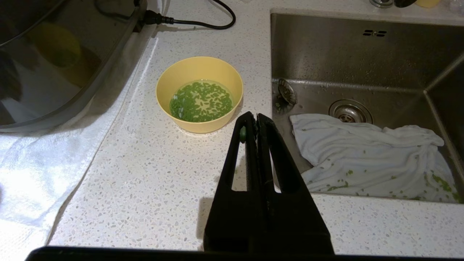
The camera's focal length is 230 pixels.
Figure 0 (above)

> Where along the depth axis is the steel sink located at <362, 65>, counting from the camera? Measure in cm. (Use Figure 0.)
50.9 centimetres
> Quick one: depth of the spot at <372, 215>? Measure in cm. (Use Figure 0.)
26.9 centimetres
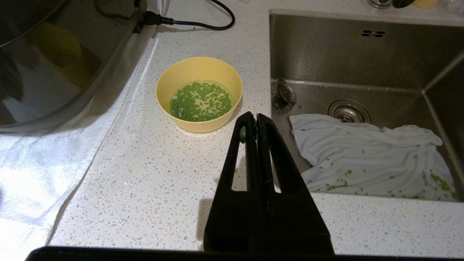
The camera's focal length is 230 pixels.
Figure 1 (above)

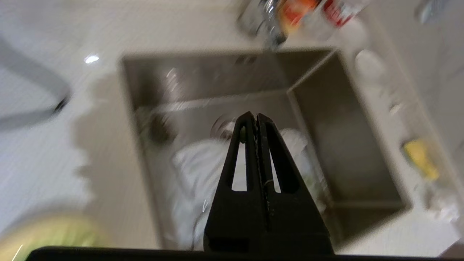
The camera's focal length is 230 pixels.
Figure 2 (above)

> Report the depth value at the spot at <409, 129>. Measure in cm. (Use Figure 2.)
55.0 centimetres
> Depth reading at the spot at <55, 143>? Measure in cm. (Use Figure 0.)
29.9 centimetres
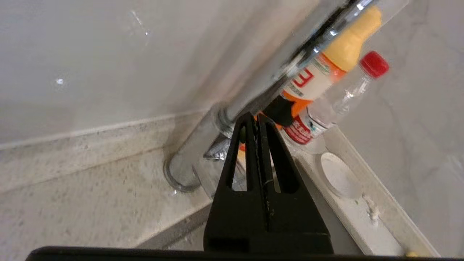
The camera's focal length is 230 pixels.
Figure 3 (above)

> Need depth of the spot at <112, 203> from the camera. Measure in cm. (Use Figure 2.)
28.4 centimetres
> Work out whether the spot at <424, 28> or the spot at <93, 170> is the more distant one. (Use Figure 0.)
The spot at <424, 28>
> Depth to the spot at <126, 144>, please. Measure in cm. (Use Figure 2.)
31.4 centimetres
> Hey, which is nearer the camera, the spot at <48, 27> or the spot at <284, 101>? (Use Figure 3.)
The spot at <48, 27>
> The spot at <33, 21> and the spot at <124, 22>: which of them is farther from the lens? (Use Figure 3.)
The spot at <124, 22>
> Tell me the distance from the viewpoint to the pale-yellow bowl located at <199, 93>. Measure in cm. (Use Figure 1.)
33.2 centimetres
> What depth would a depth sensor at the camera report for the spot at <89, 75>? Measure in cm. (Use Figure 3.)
16.4 centimetres
